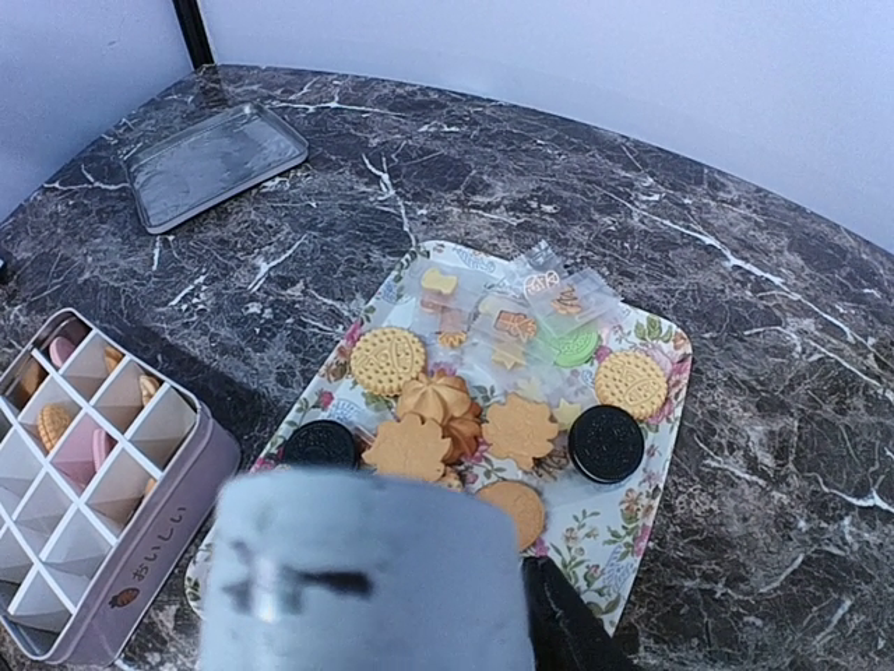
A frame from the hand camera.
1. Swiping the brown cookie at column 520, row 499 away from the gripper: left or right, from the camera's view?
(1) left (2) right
2
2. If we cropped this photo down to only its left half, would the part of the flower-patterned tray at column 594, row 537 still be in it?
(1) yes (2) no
2
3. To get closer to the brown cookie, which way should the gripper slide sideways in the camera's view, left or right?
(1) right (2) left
1
